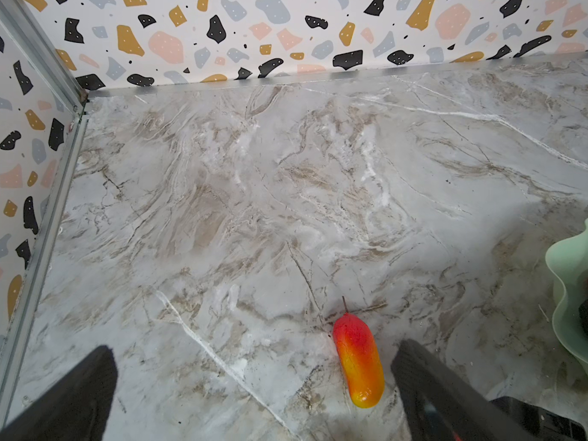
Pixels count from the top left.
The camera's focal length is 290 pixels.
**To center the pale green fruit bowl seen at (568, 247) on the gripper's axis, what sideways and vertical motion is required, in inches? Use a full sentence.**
In the tool frame, pointing the fingers straight at the pale green fruit bowl seen at (568, 247) calls for a shift of 13.4 inches to the right and 3.8 inches down.

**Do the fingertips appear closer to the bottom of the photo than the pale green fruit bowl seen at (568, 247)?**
Yes.

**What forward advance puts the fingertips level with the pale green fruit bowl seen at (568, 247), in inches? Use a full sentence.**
Moving straight along its axis, the tool tip reaches the level of the pale green fruit bowl seen at (568, 247) after 7.4 inches.

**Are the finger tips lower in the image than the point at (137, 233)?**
Yes.

